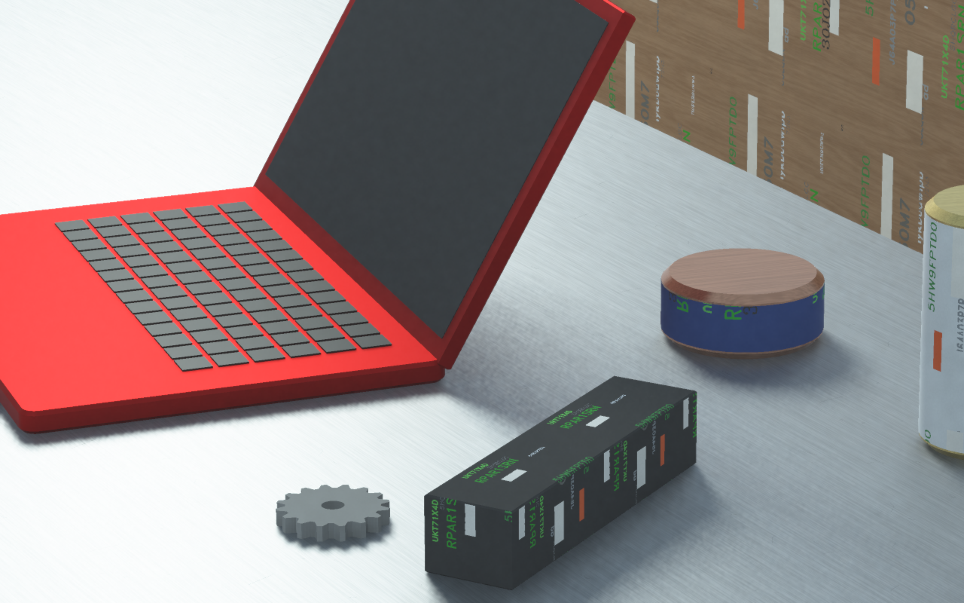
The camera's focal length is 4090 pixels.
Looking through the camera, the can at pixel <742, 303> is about 209 centimetres away.
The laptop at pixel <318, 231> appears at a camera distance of 225 centimetres.
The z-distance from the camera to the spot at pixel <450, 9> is 222 centimetres.
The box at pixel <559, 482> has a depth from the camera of 183 centimetres.
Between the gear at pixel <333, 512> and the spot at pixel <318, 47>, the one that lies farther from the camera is the spot at pixel <318, 47>.
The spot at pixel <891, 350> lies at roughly 211 centimetres from the camera.
